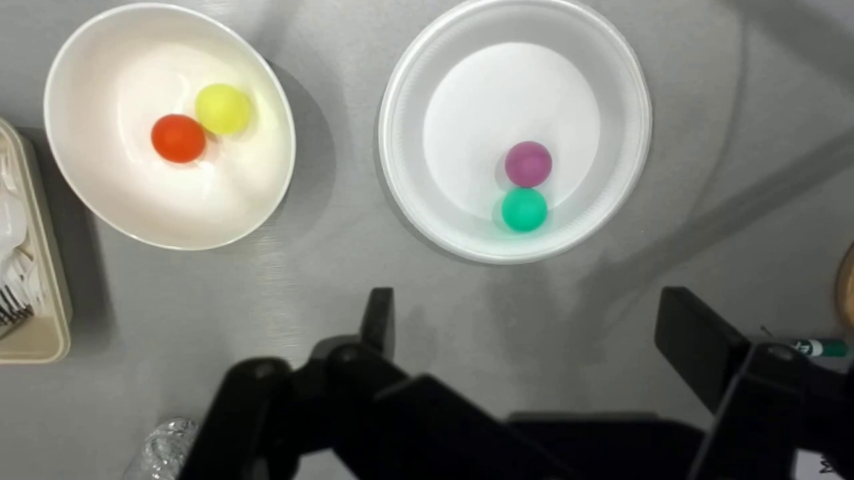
Once the picture is given a quarter turn to the right, is the yellow ball at 223,107 positioned lower or higher than the green ball at 523,205? -> Higher
To wedge a folded napkin into the gap between the yellow ball at 223,107 and the green ball at 523,205, which side of the yellow ball at 223,107 should it go against, from the camera's view: right or left? -> Right
If the camera pans right, does the white bowl at 143,55 leave the frame later or earlier than whatever is at the centre right now? -> Earlier
